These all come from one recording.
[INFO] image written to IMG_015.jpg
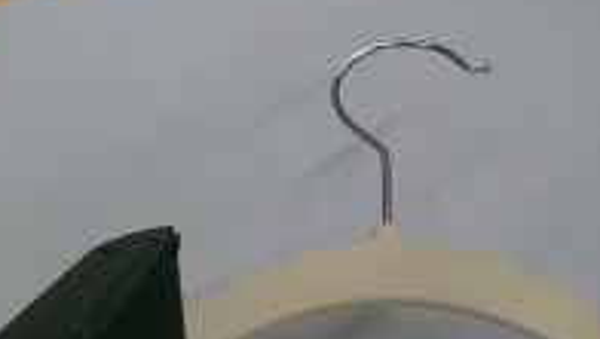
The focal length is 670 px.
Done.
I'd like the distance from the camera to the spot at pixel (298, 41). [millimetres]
Estimated at 293 mm.
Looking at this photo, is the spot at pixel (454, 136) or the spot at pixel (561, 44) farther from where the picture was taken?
Looks like the spot at pixel (561, 44).
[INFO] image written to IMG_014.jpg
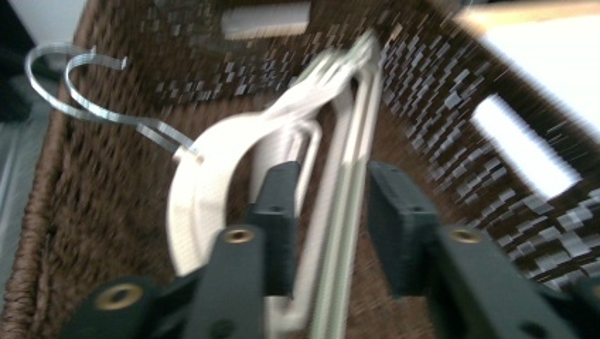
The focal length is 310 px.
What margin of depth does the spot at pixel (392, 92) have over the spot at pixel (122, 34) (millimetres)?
The spot at pixel (392, 92) is 90 mm farther back.
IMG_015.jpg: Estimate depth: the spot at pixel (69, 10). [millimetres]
I'd estimate 295 mm.
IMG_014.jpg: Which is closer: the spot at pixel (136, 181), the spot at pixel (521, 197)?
The spot at pixel (521, 197), it seems.
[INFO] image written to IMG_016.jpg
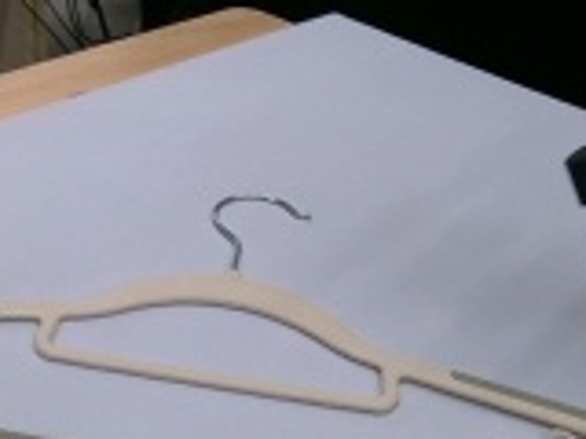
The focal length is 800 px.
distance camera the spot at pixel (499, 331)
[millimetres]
382 mm.
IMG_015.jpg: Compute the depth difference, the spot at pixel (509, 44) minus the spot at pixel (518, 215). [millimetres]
That's about 69 mm.
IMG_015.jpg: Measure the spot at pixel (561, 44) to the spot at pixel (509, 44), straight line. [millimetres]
I get 26 mm.
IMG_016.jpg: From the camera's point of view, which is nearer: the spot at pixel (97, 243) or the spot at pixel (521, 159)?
Looks like the spot at pixel (97, 243).
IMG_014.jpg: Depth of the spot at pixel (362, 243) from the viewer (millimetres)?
The spot at pixel (362, 243) sits about 242 mm away.
